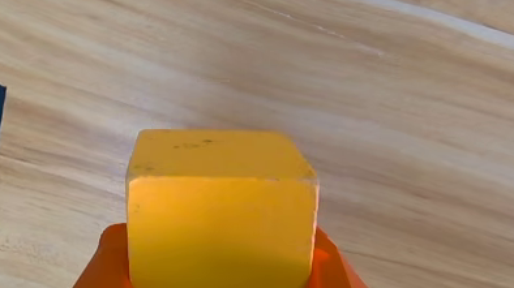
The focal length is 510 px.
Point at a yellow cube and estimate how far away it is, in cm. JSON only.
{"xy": [222, 201], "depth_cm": 11.3}
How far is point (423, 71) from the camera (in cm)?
23.4
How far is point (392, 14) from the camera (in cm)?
22.8
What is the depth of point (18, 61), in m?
0.25
